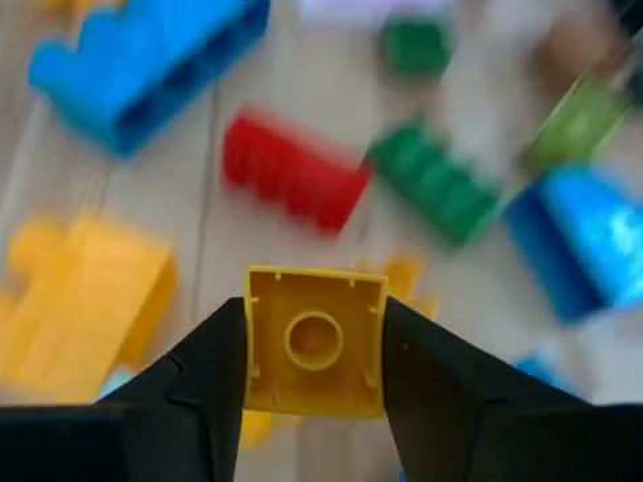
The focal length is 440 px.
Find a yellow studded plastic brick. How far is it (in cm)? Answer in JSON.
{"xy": [314, 307], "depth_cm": 10.0}
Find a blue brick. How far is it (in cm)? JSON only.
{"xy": [158, 47], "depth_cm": 20.2}
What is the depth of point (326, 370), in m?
0.100
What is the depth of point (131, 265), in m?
0.153
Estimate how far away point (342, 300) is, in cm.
10.0
